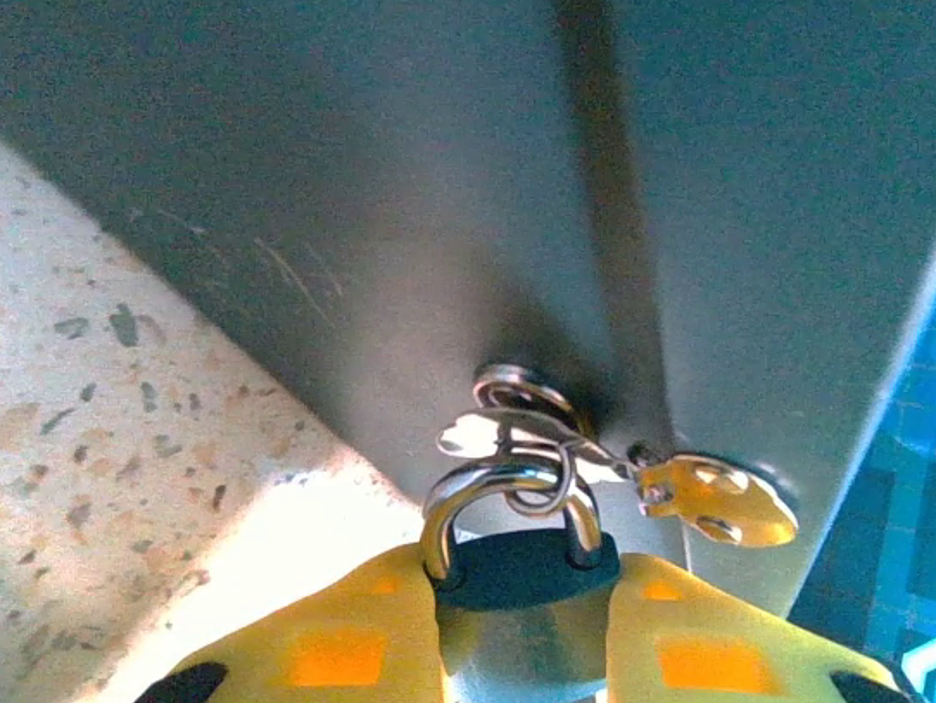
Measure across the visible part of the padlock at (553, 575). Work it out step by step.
Physical size ≈ 2.3 cm
Endpoints: (436, 597), (619, 564)
Size in the image = √((619 - 436)² + (597 - 564)²) = 186 px
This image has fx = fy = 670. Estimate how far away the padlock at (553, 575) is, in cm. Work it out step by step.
Distance from the camera = focal length × physical size / size in the image = 670 × 2.3 / 186 = 8.3 cm
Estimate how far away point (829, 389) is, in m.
0.06
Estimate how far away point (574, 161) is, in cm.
4.5
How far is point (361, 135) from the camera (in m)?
0.05
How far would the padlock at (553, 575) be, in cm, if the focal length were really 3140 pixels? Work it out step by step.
Distance from the camera = focal length × physical size / size in the image = 3140 × 2.3 / 186 = 38.8 cm
